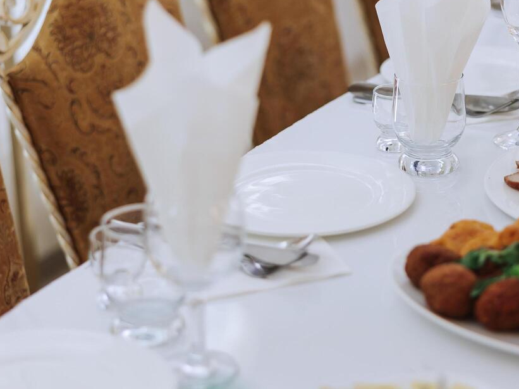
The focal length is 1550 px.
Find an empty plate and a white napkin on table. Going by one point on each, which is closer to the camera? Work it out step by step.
Empty plate: pixel (319, 192), depth ≈ 164.2 cm
White napkin on table: pixel (191, 126), depth ≈ 121.1 cm
Comparison: 121.1 < 164.2
Answer: white napkin on table
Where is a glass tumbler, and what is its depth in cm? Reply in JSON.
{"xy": [131, 284], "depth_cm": 135.9}
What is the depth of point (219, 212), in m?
1.235
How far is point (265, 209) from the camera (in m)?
1.596
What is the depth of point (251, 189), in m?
1.659
